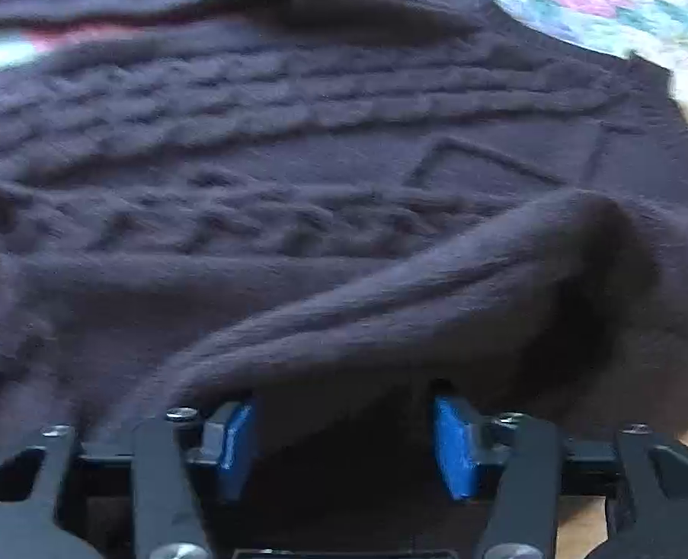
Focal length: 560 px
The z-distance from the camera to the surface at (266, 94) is 268 mm.
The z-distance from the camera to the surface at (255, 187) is 228 mm.
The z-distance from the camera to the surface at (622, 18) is 432 mm.
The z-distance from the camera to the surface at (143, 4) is 316 mm.
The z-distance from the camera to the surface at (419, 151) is 261 mm.
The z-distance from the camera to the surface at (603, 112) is 308 mm.
